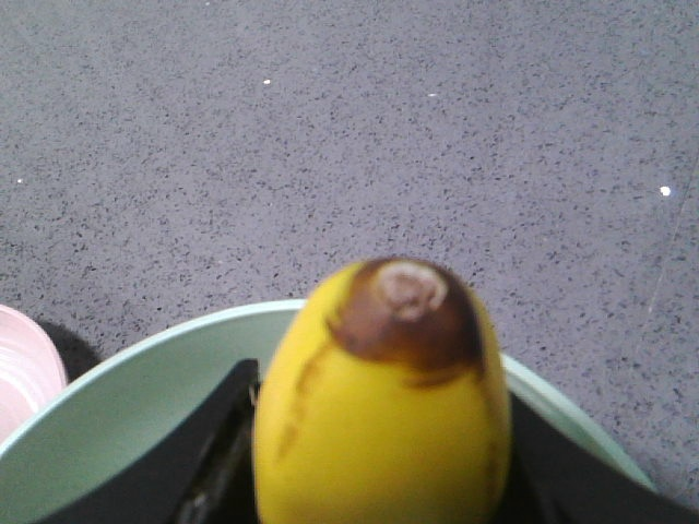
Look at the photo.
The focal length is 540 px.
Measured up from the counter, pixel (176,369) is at nine centimetres.
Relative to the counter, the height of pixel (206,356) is nine centimetres.
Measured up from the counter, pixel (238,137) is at zero centimetres.
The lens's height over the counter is twenty-three centimetres.
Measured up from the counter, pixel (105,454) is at eight centimetres.
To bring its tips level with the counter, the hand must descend twelve centimetres.
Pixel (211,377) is eight centimetres above the counter.
